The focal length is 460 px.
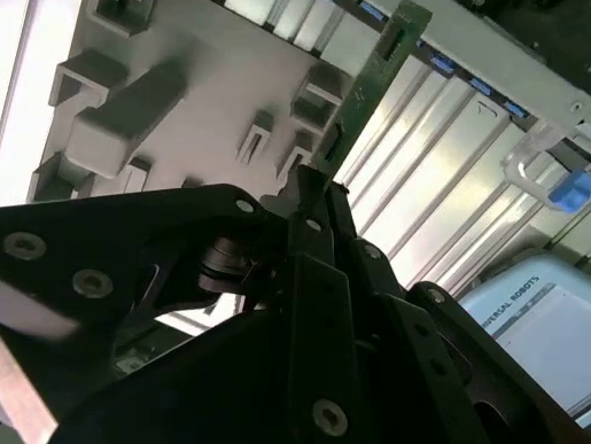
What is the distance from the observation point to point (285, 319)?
8.5cm

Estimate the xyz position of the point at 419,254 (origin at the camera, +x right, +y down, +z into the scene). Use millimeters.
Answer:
(118, 31, 435)

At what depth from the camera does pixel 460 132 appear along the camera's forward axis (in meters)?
0.371

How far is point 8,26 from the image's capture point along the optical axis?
33.8 cm

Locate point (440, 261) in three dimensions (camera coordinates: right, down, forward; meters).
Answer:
(0.139, 0.037, 0.439)

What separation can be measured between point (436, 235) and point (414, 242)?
0.021m

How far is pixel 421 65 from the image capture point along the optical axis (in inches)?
13.57

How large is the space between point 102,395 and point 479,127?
36.8 centimetres

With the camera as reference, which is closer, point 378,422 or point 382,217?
point 378,422

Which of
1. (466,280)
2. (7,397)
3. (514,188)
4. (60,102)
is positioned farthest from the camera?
(466,280)

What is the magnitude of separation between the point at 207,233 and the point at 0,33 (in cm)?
34.2

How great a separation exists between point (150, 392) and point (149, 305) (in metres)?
0.036

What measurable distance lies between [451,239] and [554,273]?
9.1 cm

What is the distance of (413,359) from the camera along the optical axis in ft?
0.281

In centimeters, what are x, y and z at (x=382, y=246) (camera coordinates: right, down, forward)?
(8.2, 2.3, 43.2)

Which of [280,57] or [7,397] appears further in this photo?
[280,57]

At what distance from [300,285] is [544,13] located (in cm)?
25.1

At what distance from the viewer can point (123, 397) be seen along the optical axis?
6.1 cm

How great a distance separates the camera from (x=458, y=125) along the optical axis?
368mm

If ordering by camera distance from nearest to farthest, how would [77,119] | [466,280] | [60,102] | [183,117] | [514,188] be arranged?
1. [77,119]
2. [60,102]
3. [183,117]
4. [514,188]
5. [466,280]

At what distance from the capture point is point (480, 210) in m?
0.408

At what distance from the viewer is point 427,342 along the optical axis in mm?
92
